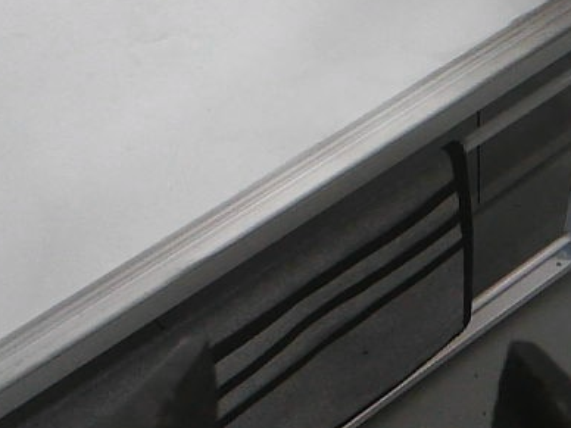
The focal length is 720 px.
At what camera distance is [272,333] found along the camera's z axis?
1.571 feet

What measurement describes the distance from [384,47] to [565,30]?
103 mm

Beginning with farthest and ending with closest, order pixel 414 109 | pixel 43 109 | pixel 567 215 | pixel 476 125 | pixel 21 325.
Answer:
pixel 567 215 > pixel 476 125 > pixel 414 109 > pixel 21 325 > pixel 43 109

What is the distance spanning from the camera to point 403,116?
350mm

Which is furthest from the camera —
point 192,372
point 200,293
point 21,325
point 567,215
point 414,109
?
point 567,215

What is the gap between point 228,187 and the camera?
33.5 centimetres

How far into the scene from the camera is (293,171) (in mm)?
342

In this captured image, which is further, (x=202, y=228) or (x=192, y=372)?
(x=202, y=228)

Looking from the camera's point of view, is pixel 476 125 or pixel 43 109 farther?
pixel 476 125

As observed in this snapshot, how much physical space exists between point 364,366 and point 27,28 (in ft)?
1.326

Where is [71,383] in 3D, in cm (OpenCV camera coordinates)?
(-11.6, 9.2, 41.6)

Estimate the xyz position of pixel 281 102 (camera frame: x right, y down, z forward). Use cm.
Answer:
(-0.2, -5.1, 33.1)

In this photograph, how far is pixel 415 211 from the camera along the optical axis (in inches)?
18.68

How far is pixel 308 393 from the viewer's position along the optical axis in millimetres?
572

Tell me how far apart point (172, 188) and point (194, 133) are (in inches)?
1.05

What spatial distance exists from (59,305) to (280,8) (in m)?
0.160

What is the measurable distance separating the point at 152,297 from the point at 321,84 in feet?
0.407

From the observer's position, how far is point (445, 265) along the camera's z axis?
1.807ft

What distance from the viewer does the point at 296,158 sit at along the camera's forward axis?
0.341 m

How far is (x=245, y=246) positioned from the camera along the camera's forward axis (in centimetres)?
35.2

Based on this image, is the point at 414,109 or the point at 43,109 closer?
the point at 43,109

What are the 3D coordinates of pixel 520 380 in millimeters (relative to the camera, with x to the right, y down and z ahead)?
(33, 23, 100)

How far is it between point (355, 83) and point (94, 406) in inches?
9.63
